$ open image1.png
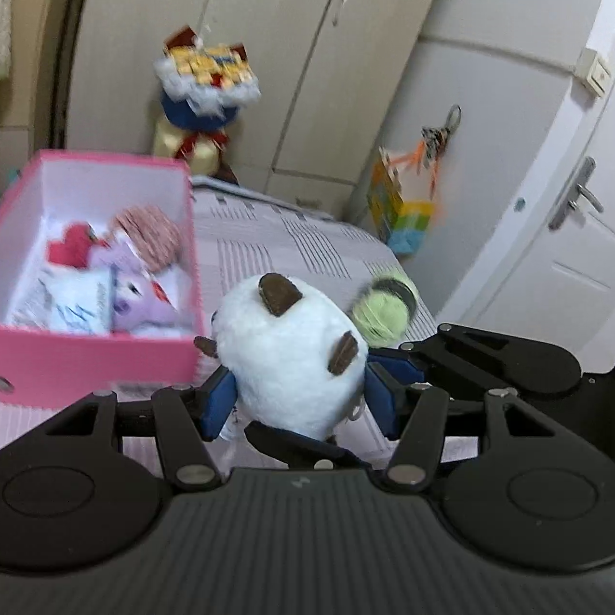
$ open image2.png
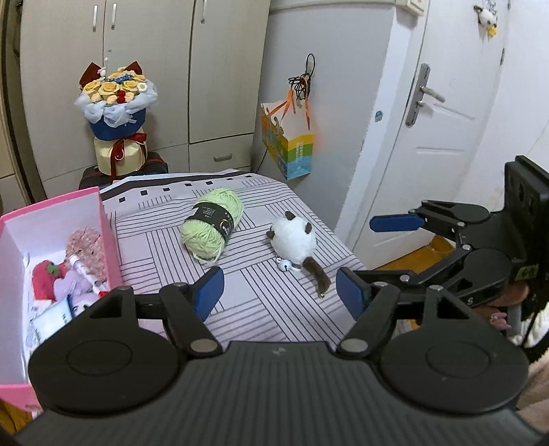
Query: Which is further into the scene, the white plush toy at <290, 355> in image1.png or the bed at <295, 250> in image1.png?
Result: The bed.
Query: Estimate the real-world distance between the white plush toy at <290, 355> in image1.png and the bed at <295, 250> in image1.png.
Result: 43.0 cm.
